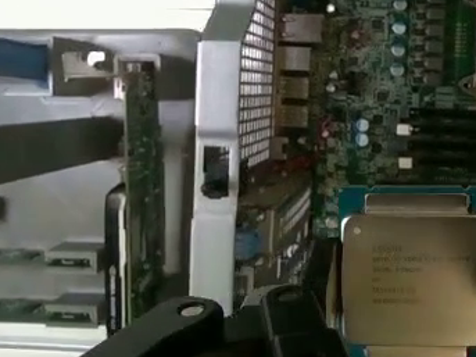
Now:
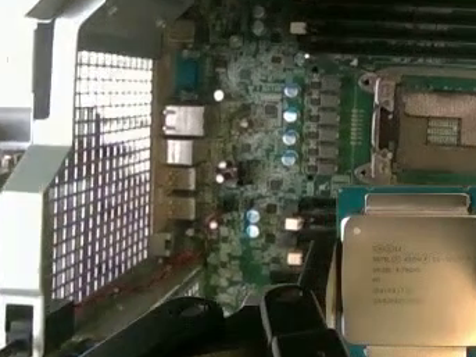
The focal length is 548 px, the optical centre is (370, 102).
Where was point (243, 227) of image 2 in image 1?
[350, 137]
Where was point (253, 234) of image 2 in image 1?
[362, 142]
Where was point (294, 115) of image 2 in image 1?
[403, 28]
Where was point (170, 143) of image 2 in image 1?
[288, 50]
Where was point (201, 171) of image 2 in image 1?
[311, 83]
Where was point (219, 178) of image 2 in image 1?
[331, 88]
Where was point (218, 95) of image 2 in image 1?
[330, 8]
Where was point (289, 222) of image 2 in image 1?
[400, 128]
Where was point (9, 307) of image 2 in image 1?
[206, 149]
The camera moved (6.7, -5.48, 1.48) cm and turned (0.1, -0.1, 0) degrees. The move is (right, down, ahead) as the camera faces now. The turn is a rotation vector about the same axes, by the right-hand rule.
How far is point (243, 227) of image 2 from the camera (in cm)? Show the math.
In image 1: (350, 137)
Lens distortion: small
With the camera's turn undone = (350, 137) rotated by (-0.1, 0.1, 0) degrees = (351, 138)
Disparity in x = 351 - 243 = 108 px
Pixels from centre = 351 - 370 = -19 px
Depth = (focal length * move right - pixels from centre * move ahead) / disparity = (548 * 6.7 - (-19) * 1.48) / 108 = (3671.6 - (-28.12)) / 108 = 3699.72 / 108 = 34.3 cm
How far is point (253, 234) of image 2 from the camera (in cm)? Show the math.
In image 1: (362, 142)
Lens distortion: small
With the camera's turn undone = (362, 142) rotated by (-0.1, 0.1, 0) degrees = (363, 143)
Disparity in x = 363 - 253 = 110 px
Pixels from centre = 363 - 370 = -7 px
Depth = (focal length * move right - pixels from centre * move ahead) / disparity = (548 * 6.7 - (-7) * 1.48) / 110 = (3671.6 - (-10.36)) / 110 = 3681.96 / 110 = 33.5 cm
